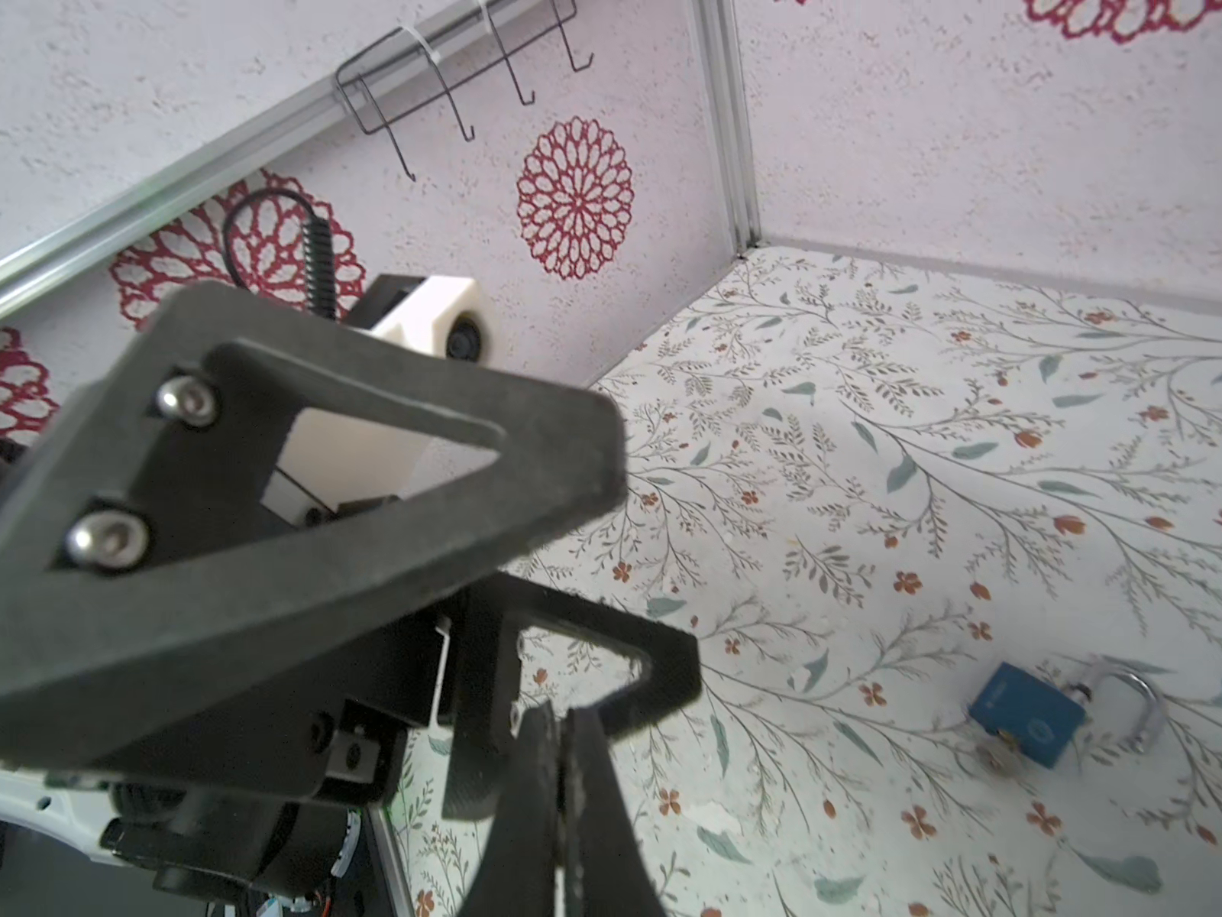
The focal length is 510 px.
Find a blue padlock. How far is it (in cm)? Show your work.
Location: (1024, 724)
Endpoints: (1009, 740), (1047, 682)
Apparent span = √((1047 - 1009)² + (740 - 682)²) = 69 px
Real span ≈ 3.7 cm
Depth = focal length · real span / apparent span = 510 · 3.7 / 69 = 27.3 cm
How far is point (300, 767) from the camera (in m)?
0.101
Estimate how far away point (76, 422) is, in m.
0.068
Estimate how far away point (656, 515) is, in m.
0.474
